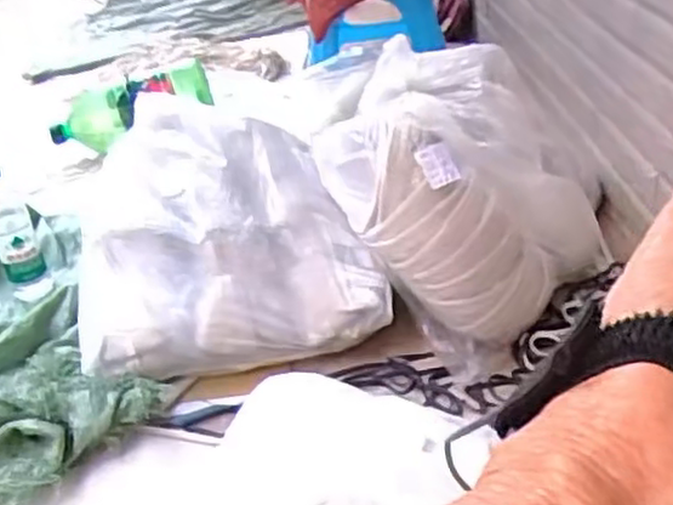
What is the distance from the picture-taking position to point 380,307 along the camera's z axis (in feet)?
3.456

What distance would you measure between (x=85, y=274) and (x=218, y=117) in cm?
29.2

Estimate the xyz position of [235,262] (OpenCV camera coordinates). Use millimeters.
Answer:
(-133, 14, 1076)

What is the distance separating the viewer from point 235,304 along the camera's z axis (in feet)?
3.460

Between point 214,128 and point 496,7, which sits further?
point 496,7

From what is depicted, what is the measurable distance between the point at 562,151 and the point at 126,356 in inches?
28.06

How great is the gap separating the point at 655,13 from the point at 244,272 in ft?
2.175

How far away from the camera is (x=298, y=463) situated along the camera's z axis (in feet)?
2.772

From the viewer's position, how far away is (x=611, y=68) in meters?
1.248

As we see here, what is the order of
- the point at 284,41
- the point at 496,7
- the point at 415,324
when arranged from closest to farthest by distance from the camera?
the point at 415,324, the point at 496,7, the point at 284,41

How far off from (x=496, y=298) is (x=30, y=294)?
808 mm

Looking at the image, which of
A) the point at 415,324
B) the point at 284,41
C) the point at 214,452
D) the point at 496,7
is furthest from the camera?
the point at 284,41

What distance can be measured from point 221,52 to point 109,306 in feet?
4.721

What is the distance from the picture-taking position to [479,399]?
3.244ft

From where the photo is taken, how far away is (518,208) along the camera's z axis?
3.335 feet

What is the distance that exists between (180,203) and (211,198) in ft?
0.153

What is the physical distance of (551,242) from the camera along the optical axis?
106.4cm

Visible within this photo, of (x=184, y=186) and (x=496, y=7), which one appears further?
(x=496, y=7)

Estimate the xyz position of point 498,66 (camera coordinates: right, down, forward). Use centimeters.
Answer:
(23.6, -27.0, 117.4)

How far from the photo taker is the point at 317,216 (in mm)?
1115

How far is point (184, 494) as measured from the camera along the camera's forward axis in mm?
958

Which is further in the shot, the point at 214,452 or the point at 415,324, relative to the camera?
the point at 415,324

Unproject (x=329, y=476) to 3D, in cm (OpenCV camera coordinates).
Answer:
(-0.7, 21.9, 79.8)
